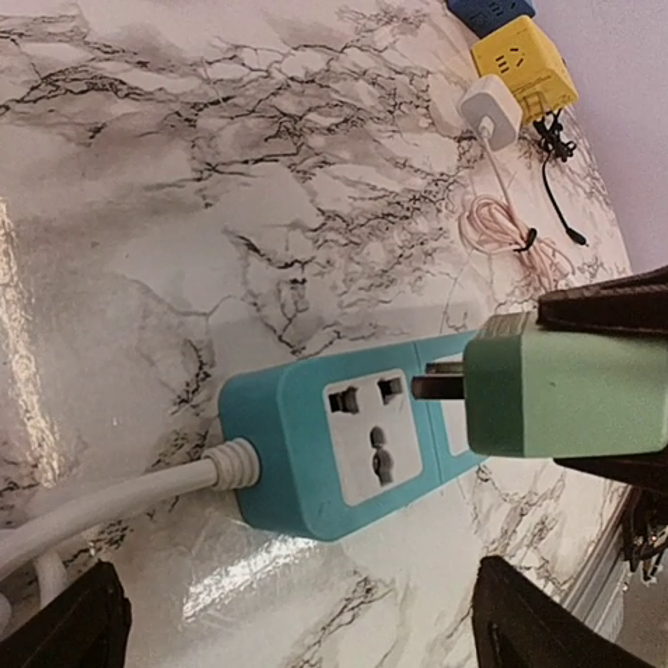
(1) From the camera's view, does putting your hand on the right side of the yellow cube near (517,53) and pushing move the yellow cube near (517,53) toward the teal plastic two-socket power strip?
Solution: Yes
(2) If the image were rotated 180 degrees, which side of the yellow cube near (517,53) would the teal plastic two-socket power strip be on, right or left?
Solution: Right
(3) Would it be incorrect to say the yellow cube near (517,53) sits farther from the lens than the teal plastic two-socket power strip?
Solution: No
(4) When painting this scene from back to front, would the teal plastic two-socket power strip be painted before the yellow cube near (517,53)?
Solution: No
